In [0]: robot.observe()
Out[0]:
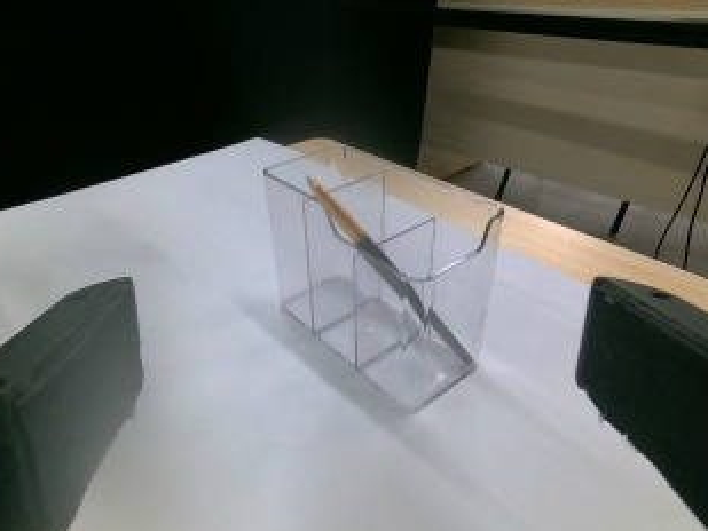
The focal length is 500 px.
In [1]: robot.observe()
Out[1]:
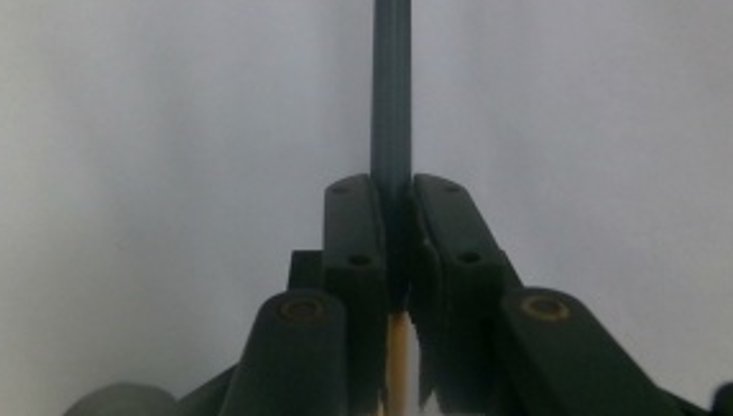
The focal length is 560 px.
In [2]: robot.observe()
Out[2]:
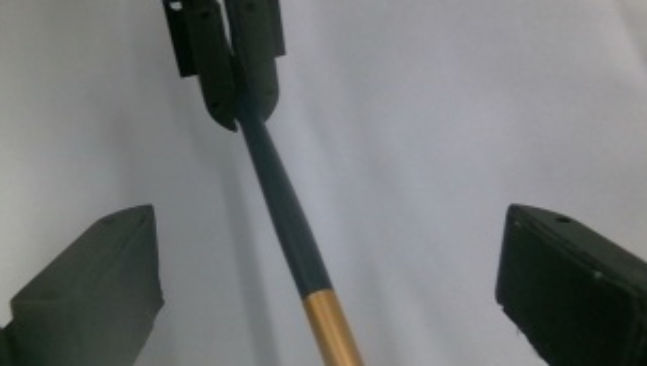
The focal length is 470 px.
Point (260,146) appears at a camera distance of 131 millimetres.
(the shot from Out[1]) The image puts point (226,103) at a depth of 144 millimetres.
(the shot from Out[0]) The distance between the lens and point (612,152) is 1341 millimetres.
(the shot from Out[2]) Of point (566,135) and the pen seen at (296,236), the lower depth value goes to the pen seen at (296,236).
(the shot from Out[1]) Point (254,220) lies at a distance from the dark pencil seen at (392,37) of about 74 millimetres.
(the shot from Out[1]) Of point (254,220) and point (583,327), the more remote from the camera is point (254,220).
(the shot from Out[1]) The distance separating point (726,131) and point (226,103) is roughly 128 millimetres.
